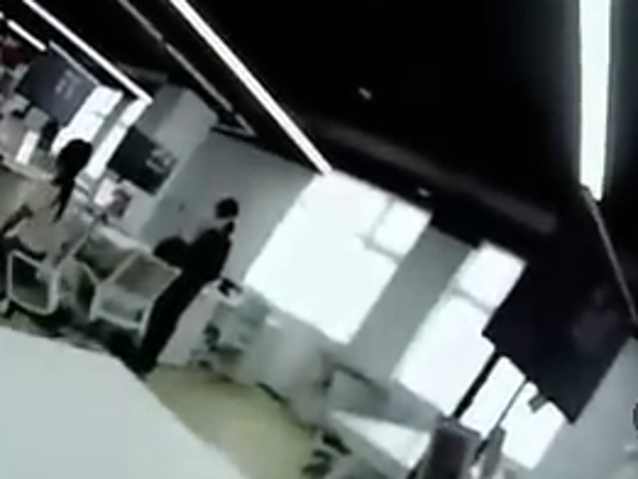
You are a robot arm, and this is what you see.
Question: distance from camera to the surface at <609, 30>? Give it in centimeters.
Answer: 157

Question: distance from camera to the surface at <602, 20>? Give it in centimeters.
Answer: 155

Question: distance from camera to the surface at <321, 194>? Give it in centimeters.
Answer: 608

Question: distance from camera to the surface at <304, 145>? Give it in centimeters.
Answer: 560

